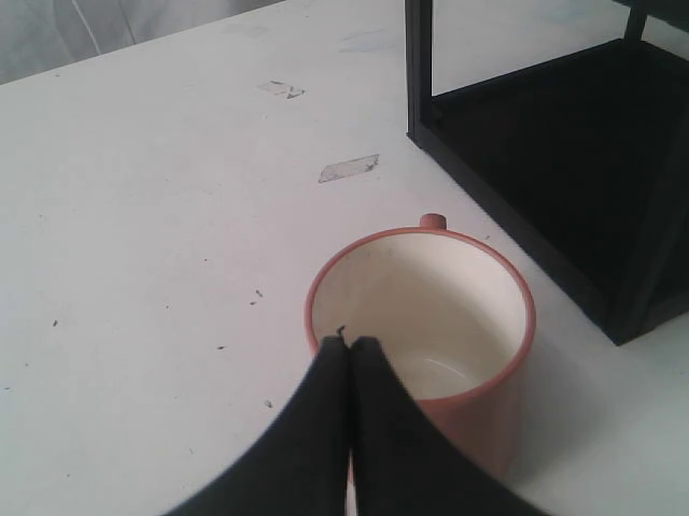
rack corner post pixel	x=419, y=63
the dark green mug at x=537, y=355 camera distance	not in view
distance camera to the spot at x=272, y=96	0.525 meters
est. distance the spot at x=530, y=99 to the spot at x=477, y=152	0.085 meters
